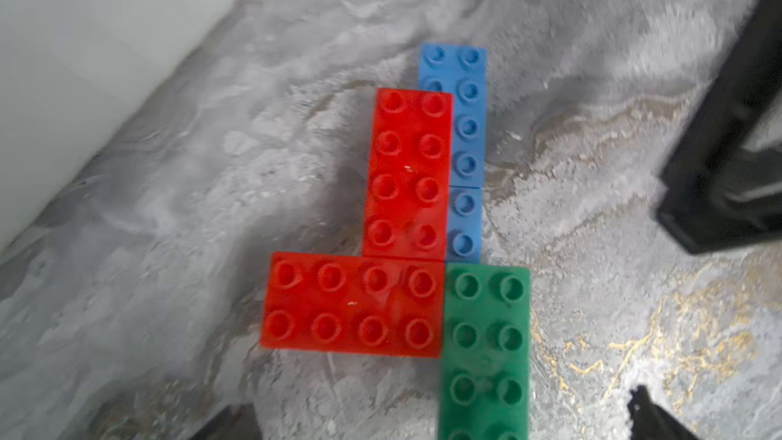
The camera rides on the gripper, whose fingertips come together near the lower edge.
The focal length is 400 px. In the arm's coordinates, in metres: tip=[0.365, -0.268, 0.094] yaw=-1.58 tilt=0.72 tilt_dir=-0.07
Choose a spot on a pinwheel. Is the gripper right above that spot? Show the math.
Pinwheel: pixel (407, 249)
Spot straight below the gripper: (438, 394)
Gap right in the picture ≈ -0.011 m
Gap up in the picture ≈ 0.047 m
Picture right, in the arm's axes = (cos(yaw), sin(yaw)) = (cos(-1.58), sin(-1.58)) = (-0.009, -1.000)
Picture up, in the arm's axes = (-sin(yaw), cos(yaw)) = (1.000, -0.009)
Move = gap right · picture right + gap up · picture up = -0.011 · (-0.009, -1.000) + 0.047 · (1.000, -0.009) = (0.047, 0.011) m
New position = tip + move = (0.365, -0.268) + (0.047, 0.011) = (0.412, -0.257) m
Length of the move = √(0.047² + 0.011²) = 0.048 m
Lined up (within 0.02 m)? 0.048 ≥ 0.02, so no
